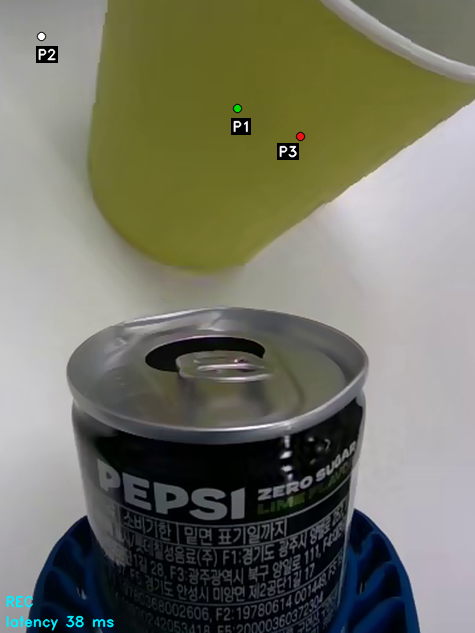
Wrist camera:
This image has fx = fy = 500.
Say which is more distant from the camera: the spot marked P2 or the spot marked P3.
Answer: The spot marked P2.
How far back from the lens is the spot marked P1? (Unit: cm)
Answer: 21.8 centimeters.
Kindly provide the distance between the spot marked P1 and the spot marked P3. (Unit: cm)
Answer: 3.0 centimeters.
